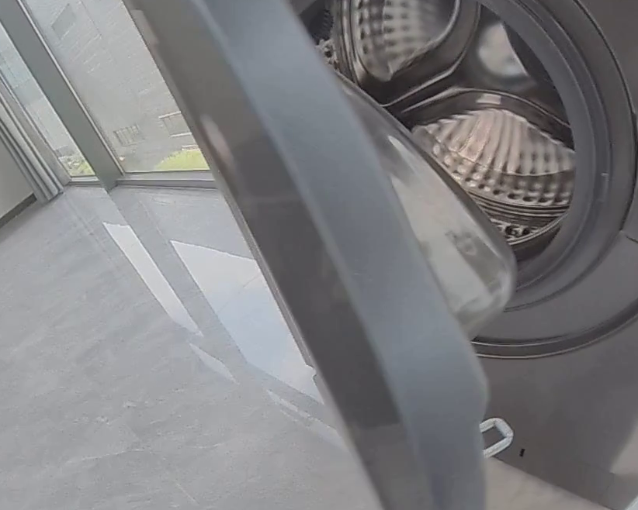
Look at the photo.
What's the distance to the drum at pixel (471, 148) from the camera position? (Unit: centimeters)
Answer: 58.2 cm
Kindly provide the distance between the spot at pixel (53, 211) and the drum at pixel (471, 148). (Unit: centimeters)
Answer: 298.8 cm
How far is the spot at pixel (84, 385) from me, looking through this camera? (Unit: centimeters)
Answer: 93.4 cm
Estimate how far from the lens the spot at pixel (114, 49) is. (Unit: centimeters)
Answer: 159.4 cm
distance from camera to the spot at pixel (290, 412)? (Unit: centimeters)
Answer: 70.2 cm
